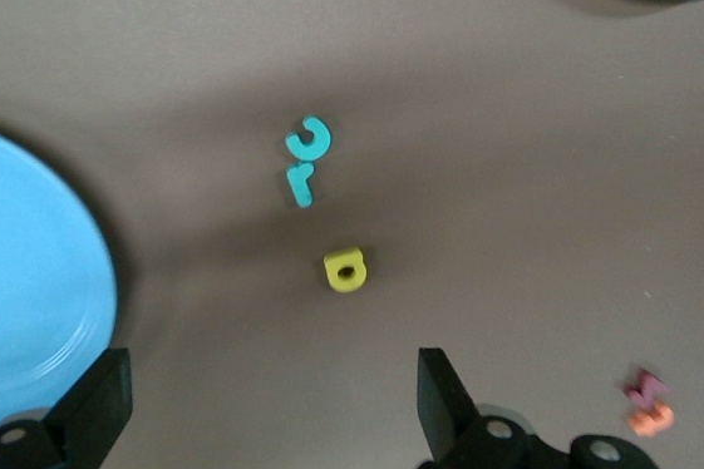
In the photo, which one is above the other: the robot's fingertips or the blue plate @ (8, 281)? the blue plate @ (8, 281)
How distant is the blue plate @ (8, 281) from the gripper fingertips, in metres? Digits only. 0.200
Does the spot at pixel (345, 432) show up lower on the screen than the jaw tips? yes
